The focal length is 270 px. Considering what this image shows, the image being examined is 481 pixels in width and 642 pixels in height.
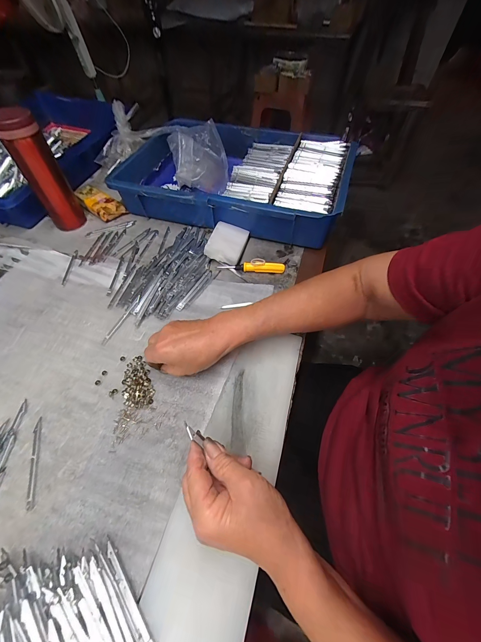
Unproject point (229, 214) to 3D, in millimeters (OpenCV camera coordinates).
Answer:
(-19, -183, 463)

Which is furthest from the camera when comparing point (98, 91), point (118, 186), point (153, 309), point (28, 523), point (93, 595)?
point (98, 91)

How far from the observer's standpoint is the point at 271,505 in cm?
20.6

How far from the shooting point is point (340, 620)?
185 millimetres

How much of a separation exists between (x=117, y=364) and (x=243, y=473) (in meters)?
0.23

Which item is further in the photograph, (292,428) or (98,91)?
(98,91)

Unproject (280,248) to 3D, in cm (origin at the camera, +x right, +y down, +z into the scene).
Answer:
(7.3, -13.2, 49.0)

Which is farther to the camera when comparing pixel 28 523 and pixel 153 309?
pixel 153 309

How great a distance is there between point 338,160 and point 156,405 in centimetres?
53.1

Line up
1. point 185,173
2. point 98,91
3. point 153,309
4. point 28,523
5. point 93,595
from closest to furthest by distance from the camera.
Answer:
1. point 93,595
2. point 28,523
3. point 153,309
4. point 185,173
5. point 98,91

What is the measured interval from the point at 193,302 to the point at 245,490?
0.907ft

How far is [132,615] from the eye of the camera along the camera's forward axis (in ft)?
0.75

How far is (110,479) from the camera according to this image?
0.29 m

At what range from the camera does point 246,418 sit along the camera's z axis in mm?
321

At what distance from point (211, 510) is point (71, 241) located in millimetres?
514

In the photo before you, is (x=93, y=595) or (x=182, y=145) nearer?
(x=93, y=595)

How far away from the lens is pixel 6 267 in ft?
1.54

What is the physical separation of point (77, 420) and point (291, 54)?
170.9 cm

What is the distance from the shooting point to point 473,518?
18.0cm

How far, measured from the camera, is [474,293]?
0.686 feet

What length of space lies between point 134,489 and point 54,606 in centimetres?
9.4

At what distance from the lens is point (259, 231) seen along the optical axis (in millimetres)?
477

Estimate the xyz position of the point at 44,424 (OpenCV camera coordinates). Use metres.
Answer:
(-0.237, 0.125, 0.325)
